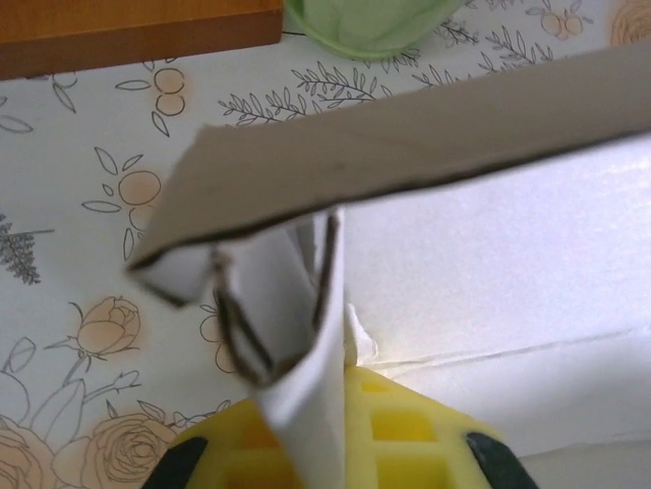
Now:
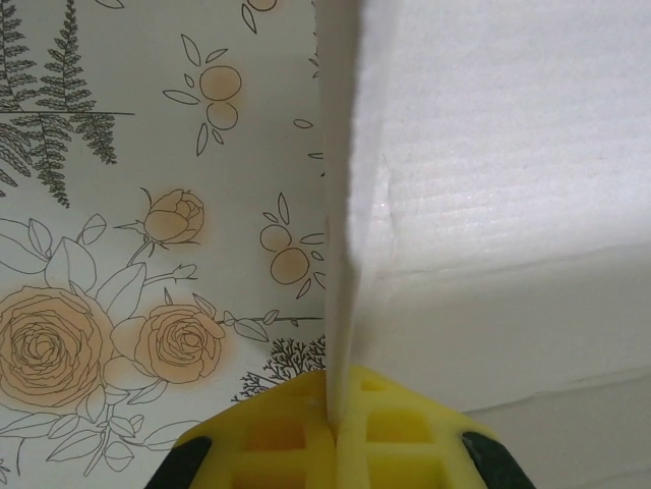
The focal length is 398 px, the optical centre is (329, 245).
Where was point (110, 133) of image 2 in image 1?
[30, 253]
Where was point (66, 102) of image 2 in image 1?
out of view
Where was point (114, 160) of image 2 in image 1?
[37, 279]
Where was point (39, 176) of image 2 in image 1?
out of view
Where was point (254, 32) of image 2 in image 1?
[167, 135]
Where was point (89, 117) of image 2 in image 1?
[5, 240]
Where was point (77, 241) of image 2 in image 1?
[4, 371]
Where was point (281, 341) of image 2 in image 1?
hidden
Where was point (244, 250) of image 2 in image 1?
[186, 346]
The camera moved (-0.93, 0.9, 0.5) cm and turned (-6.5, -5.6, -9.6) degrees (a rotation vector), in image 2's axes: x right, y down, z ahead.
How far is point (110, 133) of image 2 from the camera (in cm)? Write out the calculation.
In image 1: (30, 253)
Lens distortion: small
Corrected for the turn = (30, 253) rotated by (6.5, 5.6, 9.6) degrees = (90, 165)
Disparity in y = 165 - 133 = 32 px
Pixels from centre = 165 - 245 = -80 px
Depth = (focal length * move down - pixels from centre * move ahead) / disparity = (398 * 0.9 - (-80) * 0.5) / 32 = (358.2 - (-40)) / 32 = 398.2 / 32 = 12.4 cm
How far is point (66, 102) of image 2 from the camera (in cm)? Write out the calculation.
In image 1: out of view, so can't triangulate
Estimated depth ~ 12.0 cm
